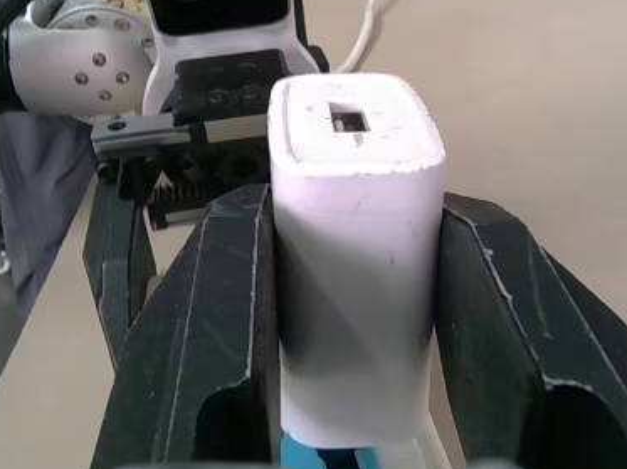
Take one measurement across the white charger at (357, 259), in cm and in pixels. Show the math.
Actual size ≈ 5.6 cm
Edges: (357, 74), (357, 446)
Size in the image = 446 − 74 = 372 px
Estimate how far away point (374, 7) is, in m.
0.570
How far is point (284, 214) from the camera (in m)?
0.083
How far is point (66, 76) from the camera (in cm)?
26.6
